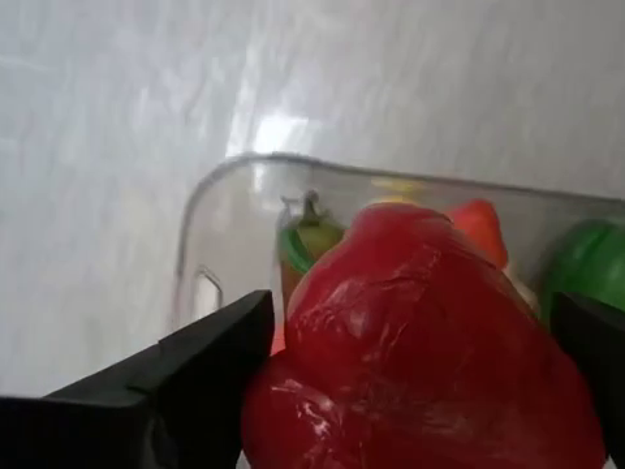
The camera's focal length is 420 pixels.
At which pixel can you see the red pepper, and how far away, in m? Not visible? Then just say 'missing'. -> x=409, y=352, 0.072 m
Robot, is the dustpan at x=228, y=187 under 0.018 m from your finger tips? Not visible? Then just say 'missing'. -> missing
